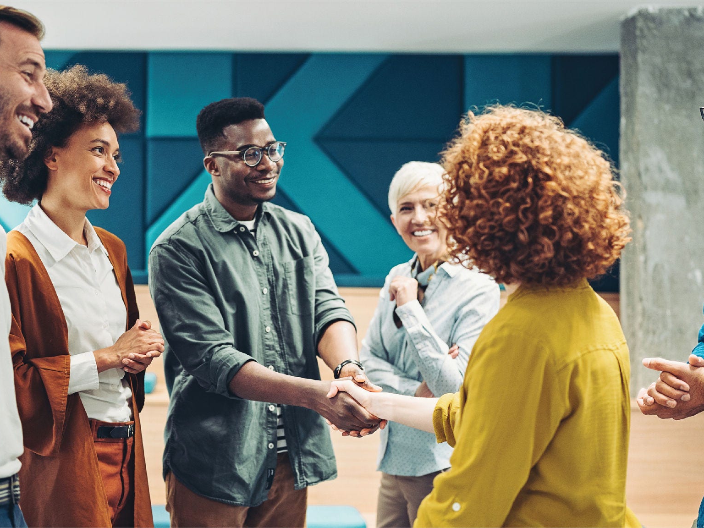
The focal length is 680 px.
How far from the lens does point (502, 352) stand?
1.14m

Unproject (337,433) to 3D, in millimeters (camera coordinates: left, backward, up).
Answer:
(82, -3730, -926)

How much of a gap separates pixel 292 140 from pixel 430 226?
8.41 feet

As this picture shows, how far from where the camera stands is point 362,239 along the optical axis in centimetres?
481

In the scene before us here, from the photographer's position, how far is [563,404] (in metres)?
1.13

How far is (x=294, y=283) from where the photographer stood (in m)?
2.21

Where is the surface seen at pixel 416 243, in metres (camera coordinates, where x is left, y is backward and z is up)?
(-0.23, -2.43, 0.07)

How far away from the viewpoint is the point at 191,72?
474 cm

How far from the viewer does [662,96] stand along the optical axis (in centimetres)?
422

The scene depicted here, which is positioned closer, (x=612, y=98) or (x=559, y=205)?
(x=559, y=205)

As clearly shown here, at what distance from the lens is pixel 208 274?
2064 millimetres

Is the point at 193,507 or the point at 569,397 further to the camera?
the point at 193,507

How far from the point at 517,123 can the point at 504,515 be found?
2.23 ft

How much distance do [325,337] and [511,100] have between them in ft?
10.4

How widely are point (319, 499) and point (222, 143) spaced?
7.67 ft

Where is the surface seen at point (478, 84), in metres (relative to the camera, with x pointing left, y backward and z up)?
(-0.89, -4.82, 1.26)

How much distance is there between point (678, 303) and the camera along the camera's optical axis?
4176 mm

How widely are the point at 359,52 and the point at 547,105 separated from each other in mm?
1383

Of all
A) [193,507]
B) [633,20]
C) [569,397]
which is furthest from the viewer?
[633,20]

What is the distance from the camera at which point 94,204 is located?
194 cm

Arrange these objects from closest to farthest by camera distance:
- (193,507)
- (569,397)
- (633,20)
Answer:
(569,397) < (193,507) < (633,20)

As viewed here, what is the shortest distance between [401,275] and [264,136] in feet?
2.25

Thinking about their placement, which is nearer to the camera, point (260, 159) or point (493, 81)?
point (260, 159)
